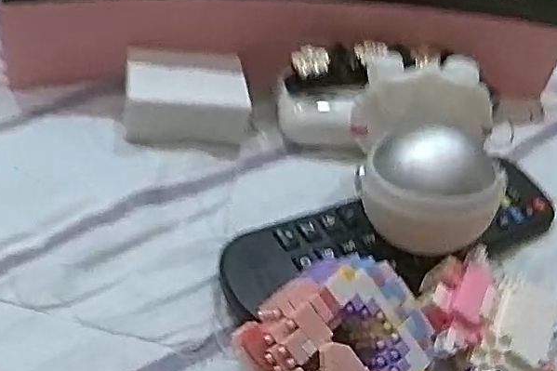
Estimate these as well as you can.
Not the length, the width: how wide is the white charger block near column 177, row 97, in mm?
49 mm
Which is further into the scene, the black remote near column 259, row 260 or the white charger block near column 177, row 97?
the white charger block
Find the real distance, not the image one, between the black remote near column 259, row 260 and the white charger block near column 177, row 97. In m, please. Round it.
0.08 m
